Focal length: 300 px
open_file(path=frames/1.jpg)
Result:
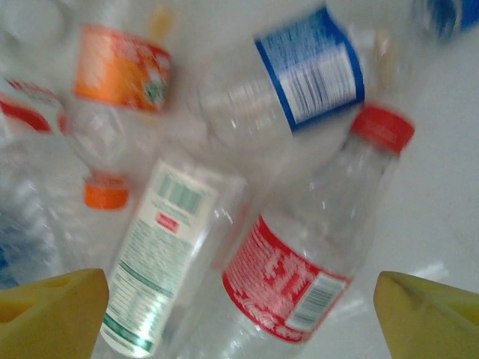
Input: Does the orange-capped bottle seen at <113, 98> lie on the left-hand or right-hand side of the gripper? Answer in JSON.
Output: {"result": "left"}
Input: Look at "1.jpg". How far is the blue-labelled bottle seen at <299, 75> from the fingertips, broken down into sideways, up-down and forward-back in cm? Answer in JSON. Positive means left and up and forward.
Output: {"left_cm": -3.0, "up_cm": 5.2, "forward_cm": 9.3}
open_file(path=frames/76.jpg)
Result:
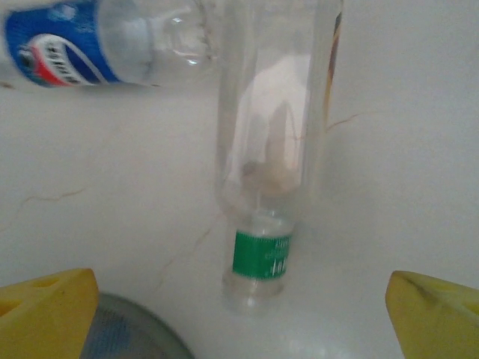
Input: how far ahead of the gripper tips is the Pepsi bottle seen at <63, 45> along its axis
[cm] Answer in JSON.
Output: {"result_cm": 13.0}
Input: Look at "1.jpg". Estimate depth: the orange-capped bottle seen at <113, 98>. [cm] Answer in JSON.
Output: {"result_cm": 18.0}
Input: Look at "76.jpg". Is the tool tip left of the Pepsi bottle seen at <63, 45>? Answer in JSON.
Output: {"result": false}
